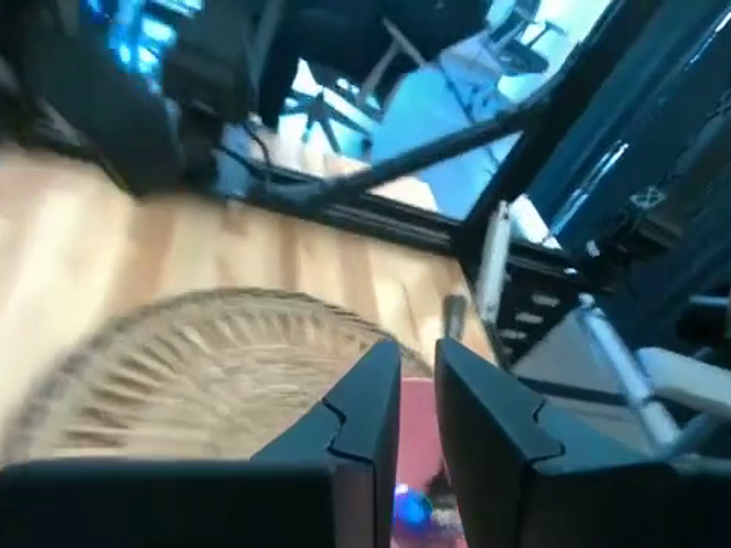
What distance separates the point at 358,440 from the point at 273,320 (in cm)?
40.4

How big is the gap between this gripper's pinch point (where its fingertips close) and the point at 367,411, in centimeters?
4.0

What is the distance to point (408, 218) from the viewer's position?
2.163 feet

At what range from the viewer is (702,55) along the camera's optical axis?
238.5cm

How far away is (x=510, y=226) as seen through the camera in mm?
631

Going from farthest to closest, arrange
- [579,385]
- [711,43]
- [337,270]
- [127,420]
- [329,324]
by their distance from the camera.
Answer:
[711,43]
[579,385]
[337,270]
[329,324]
[127,420]

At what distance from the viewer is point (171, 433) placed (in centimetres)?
34.7

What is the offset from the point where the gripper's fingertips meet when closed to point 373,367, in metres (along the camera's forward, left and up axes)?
(-0.020, 0.011, 0.003)

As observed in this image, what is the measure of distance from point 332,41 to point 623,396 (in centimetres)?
178.0

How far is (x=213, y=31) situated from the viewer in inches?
18.55

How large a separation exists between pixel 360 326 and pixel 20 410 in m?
0.284

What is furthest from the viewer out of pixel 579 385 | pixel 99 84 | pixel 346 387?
pixel 579 385

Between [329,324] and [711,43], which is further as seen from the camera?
[711,43]

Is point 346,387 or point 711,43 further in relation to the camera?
point 711,43

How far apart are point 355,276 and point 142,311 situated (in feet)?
0.770

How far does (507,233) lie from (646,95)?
8.244 ft

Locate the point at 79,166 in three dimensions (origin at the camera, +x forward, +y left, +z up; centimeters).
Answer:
(50.7, 29.1, 11.0)

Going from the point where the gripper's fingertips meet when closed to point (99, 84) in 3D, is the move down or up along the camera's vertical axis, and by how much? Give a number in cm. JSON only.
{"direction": "up", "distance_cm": 8.5}

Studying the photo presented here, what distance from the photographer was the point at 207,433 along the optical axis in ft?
1.173

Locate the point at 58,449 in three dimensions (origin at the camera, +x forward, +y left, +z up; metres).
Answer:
(0.309, 0.193, -0.111)

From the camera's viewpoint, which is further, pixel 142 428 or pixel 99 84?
pixel 142 428

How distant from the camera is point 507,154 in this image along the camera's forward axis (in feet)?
1.932

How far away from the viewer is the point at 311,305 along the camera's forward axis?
19.32 inches

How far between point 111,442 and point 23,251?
0.191m

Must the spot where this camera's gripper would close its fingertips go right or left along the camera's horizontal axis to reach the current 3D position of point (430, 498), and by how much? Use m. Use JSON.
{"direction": "right", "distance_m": 0.040}

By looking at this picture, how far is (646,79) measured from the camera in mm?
2588

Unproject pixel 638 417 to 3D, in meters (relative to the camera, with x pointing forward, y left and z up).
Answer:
(1.854, -1.051, -0.553)
